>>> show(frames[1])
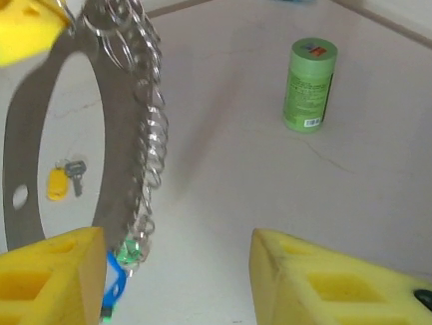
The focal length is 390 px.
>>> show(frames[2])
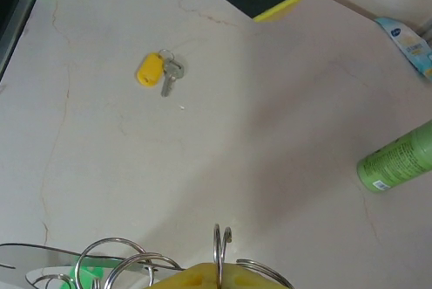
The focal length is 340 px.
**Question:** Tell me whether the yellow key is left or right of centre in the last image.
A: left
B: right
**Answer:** A

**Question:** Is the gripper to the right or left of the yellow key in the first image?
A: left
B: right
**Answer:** B

